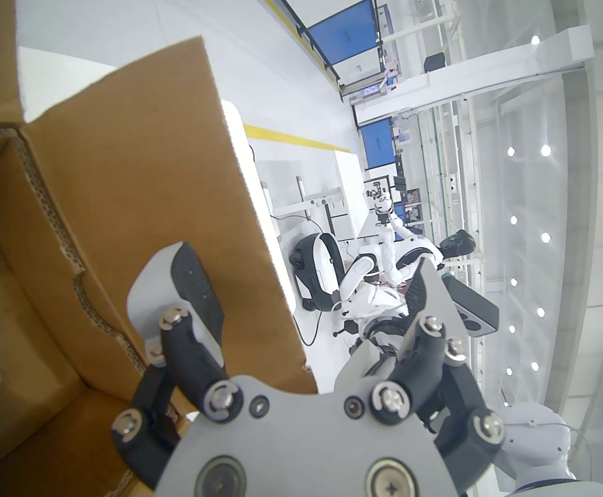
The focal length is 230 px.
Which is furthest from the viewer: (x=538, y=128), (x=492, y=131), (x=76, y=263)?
(x=492, y=131)

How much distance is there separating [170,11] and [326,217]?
7.531 feet

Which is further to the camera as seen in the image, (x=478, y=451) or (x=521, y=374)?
(x=521, y=374)

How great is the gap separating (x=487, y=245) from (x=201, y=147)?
23.647ft

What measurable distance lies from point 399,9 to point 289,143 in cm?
442.6

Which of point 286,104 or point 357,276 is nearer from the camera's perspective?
point 357,276

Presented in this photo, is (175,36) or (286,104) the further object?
(286,104)

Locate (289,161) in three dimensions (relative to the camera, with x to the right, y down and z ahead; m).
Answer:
(-0.188, -0.924, 2.372)

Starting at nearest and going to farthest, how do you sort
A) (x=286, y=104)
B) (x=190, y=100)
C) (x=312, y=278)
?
(x=190, y=100) < (x=312, y=278) < (x=286, y=104)

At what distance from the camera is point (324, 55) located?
3.593m

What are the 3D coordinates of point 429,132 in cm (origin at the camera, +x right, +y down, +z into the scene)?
(309.7, -295.7, 560.8)

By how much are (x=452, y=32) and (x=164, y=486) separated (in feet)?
21.828

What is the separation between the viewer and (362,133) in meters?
5.809

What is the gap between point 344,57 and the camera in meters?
3.716

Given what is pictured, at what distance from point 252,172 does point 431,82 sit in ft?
17.499

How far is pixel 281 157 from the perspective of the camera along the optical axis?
2.227 m

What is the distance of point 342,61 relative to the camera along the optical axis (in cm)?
385.2

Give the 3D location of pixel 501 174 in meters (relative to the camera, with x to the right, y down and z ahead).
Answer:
(4.599, -1.768, 5.094)

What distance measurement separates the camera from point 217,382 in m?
0.063

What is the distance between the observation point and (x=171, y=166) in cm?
11.4

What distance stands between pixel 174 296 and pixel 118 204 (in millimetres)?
80

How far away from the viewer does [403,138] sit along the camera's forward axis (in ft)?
18.982

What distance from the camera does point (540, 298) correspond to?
475.4cm
